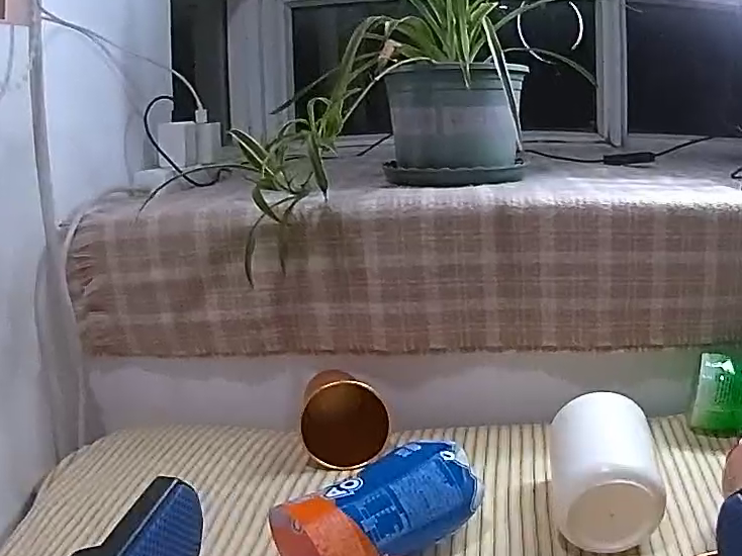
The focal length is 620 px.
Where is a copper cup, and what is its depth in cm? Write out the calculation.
Location: (341, 412)
Opposite edges: (299, 419), (389, 419)
Size in pixels = 389 - 299 = 90 px
Physical size ~ 7.1 cm
Depth = focal length * physical size / size in pixels = 620 * 7.1 / 90 = 48.9 cm
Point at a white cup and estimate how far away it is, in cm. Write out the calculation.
Location: (605, 467)
Opposite edges: (551, 474), (660, 471)
Size in pixels = sqrt((660 - 551)**2 + (474 - 471)**2) = 109 px
Physical size ~ 6.6 cm
Depth = focal length * physical size / size in pixels = 620 * 6.6 / 109 = 37.5 cm
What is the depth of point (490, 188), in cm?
54.9
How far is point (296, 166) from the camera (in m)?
0.470
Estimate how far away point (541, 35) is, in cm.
118.2
